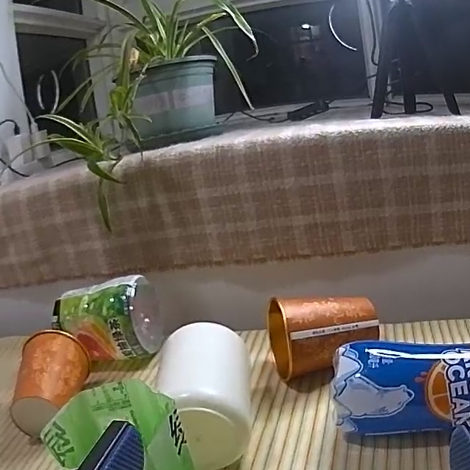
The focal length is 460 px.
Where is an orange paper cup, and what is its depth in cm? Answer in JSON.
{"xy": [307, 330], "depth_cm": 36.1}
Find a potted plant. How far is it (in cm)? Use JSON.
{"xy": [176, 80], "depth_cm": 53.0}
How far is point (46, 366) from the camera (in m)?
0.349
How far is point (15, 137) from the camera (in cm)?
65.3
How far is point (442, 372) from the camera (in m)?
0.280
